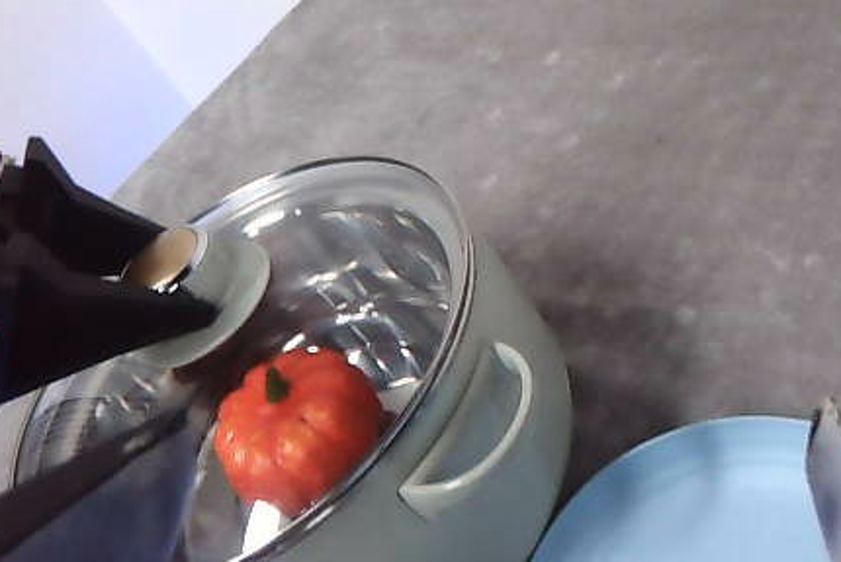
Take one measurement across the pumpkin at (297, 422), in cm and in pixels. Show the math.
Actual span ≈ 7.7 cm
Edges: (233, 487), (353, 367)
Apparent span = √((353 - 233)² + (487 - 367)²) = 170 px
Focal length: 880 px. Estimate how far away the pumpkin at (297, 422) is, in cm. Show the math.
Depth = focal length × actual span / apparent span = 880 × 7.7 / 170 = 39.9 cm
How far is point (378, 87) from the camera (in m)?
0.815
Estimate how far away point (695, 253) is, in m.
0.511
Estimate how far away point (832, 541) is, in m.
0.119
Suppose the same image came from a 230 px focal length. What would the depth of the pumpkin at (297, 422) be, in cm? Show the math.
Depth = focal length × actual span / apparent span = 230 × 7.7 / 170 = 10.4 cm
